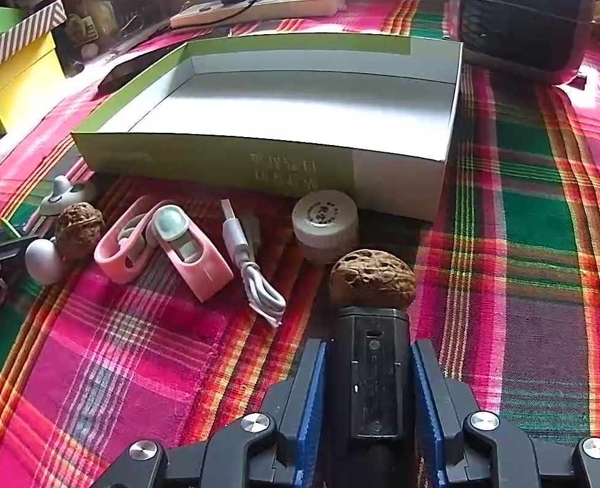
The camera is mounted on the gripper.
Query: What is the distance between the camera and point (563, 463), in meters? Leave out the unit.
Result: 0.054
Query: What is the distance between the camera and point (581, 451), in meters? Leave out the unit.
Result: 0.052
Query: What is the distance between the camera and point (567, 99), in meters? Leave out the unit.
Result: 0.224
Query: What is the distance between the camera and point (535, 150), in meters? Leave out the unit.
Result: 0.187
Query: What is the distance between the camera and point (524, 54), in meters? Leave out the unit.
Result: 0.224
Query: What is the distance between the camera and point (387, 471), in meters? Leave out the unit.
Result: 0.082
